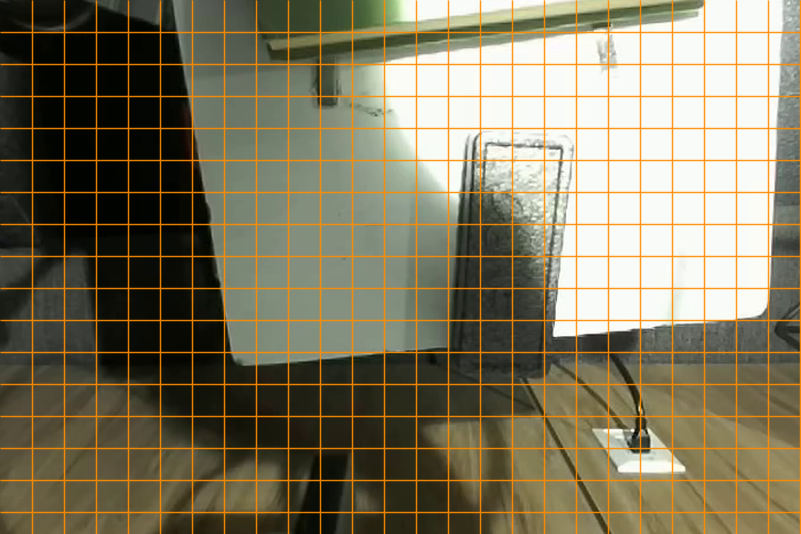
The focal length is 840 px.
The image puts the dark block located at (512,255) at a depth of 448 mm.
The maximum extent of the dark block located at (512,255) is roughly 123 mm.
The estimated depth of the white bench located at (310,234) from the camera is 452 mm.
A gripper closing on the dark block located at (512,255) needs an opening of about 55 mm.
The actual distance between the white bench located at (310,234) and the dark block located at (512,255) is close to 109 mm.
